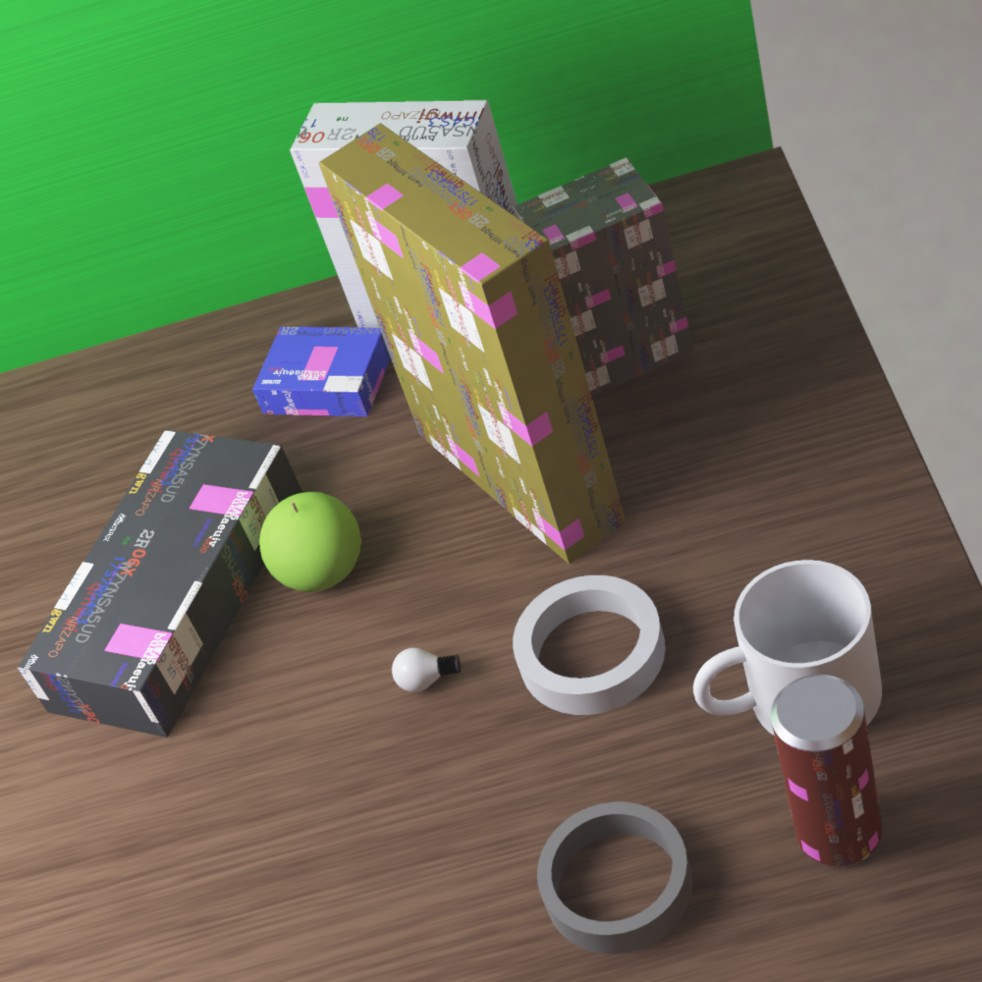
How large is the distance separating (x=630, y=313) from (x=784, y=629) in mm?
303

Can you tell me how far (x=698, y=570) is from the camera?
1365mm

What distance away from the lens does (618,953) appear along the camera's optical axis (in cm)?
117.7

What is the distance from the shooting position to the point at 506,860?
1.242 meters

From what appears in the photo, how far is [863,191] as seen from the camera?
2.848m

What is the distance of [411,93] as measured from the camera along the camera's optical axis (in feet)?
5.508

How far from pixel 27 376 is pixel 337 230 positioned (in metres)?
0.342

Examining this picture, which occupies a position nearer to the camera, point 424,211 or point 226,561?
point 424,211

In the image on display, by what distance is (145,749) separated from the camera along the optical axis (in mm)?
1372

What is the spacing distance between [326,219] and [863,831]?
0.652 m

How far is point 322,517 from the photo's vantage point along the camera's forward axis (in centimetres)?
139.5

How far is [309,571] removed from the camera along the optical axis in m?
1.393

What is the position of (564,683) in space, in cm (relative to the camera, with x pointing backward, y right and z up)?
(-129.5, 4.9, -12.9)

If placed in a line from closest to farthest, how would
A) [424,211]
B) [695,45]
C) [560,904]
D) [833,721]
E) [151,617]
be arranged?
[833,721], [560,904], [424,211], [151,617], [695,45]

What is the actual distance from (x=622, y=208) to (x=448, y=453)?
0.231 m

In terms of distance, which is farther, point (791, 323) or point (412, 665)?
point (791, 323)

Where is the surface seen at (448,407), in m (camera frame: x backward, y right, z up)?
(-1.413, -0.031, 0.061)

